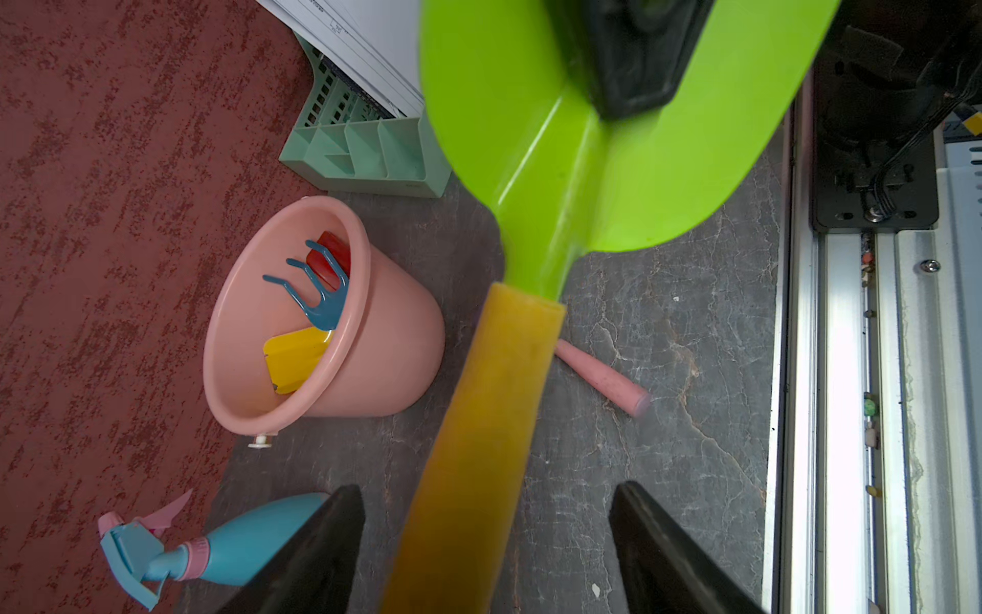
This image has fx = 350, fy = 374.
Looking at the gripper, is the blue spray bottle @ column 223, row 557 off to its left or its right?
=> left
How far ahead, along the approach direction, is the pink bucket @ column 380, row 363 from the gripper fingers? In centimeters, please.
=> ~20.7 centimeters
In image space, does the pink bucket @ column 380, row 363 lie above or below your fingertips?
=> above
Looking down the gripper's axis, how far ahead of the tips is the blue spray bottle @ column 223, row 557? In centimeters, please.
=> ~13.2 centimeters
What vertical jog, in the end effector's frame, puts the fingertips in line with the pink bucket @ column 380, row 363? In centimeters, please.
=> down 10.7 centimeters
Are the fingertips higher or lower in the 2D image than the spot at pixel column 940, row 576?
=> higher
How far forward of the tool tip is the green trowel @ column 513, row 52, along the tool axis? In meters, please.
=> ~0.013 meters
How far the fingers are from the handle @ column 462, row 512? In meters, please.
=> ~0.032 meters
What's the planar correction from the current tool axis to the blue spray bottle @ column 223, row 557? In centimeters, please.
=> left 25.6 centimeters, then down 26.7 centimeters
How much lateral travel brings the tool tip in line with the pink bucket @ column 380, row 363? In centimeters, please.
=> left 10.1 centimeters
